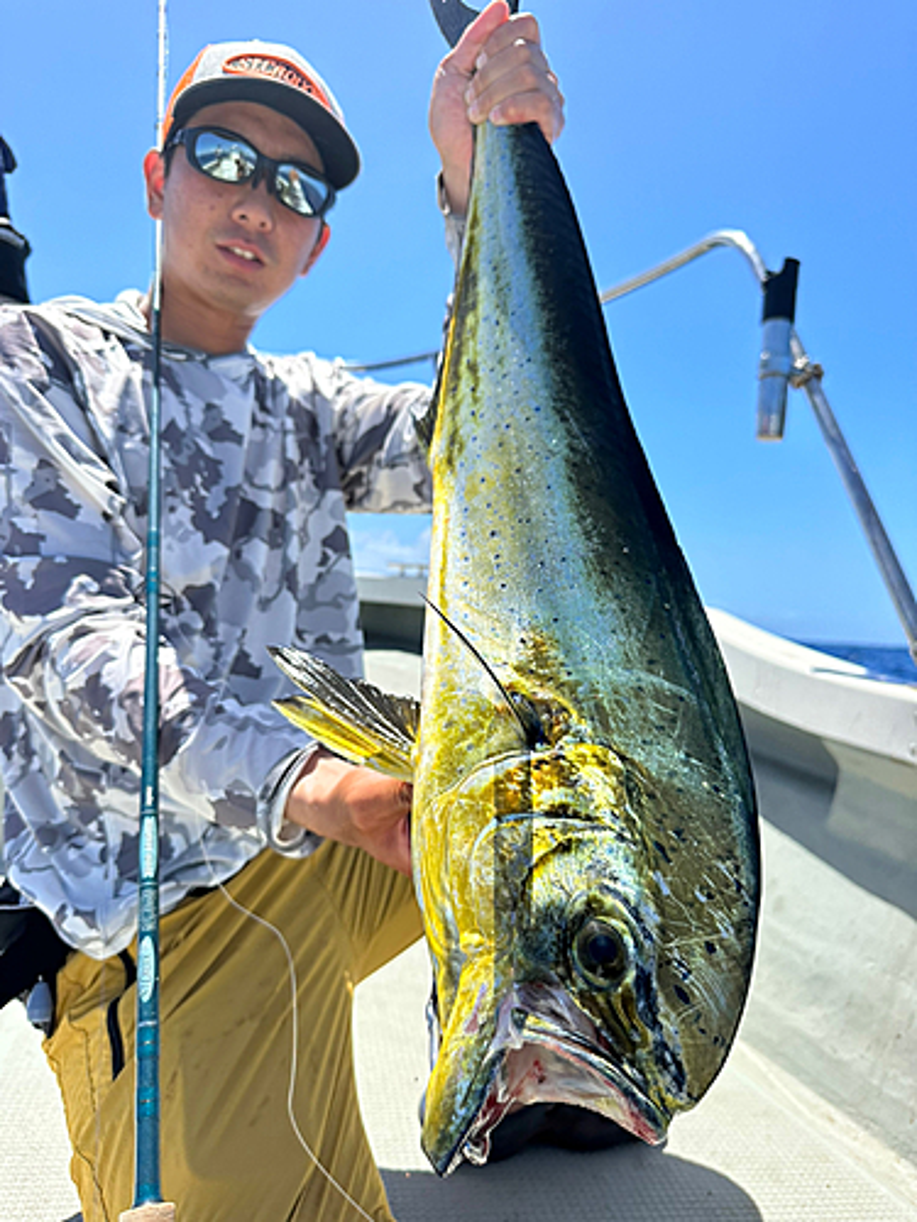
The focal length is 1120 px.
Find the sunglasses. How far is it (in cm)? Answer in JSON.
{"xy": [253, 169], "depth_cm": 88.0}
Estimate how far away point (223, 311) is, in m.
0.932
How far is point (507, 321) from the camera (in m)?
0.611
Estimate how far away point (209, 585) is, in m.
0.859
